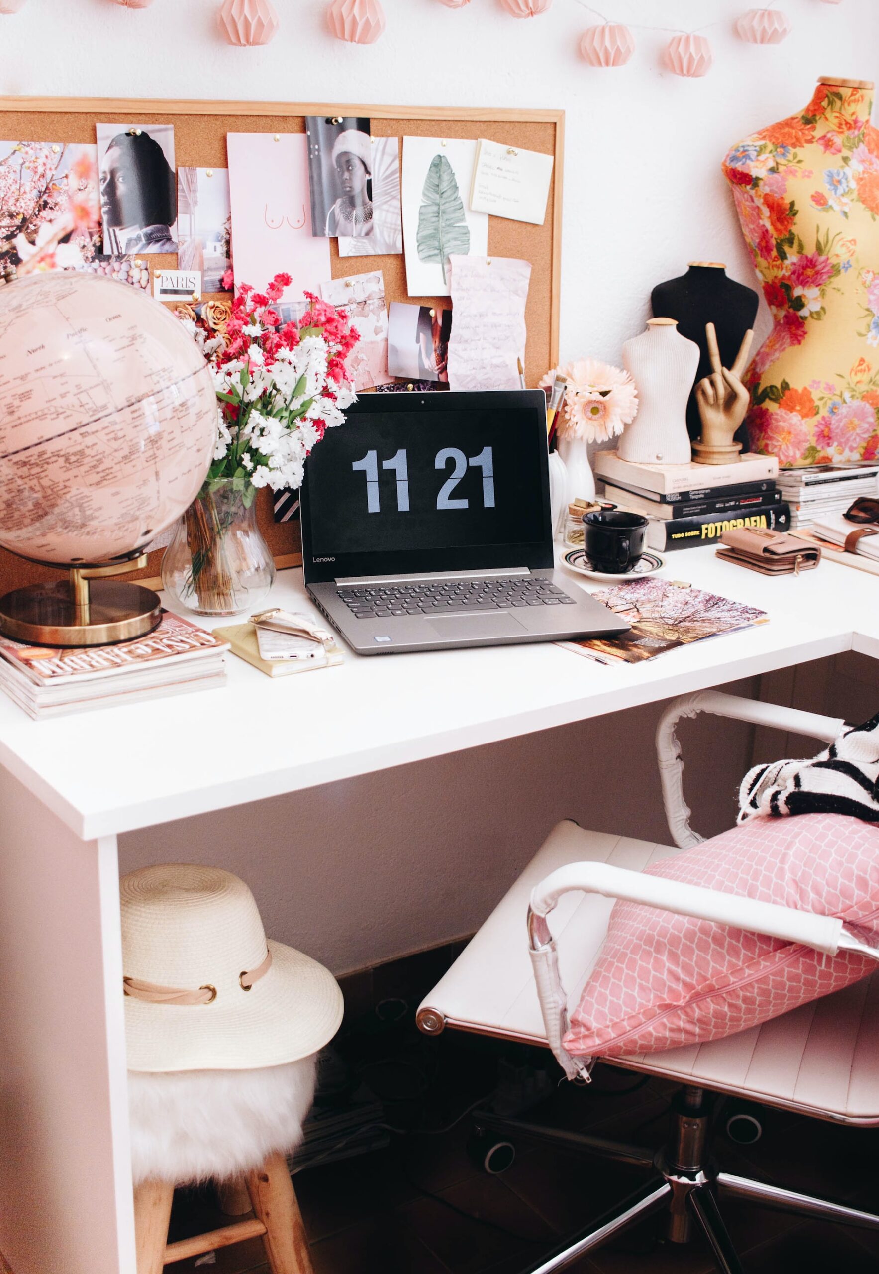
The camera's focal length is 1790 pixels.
how long is the laptop keyboard actually, not in the image

0.32 m

Give your best guess for how wide the straw sun hat is.

0.31 m

Say the depth of the laptop keyboard.

2.51 m

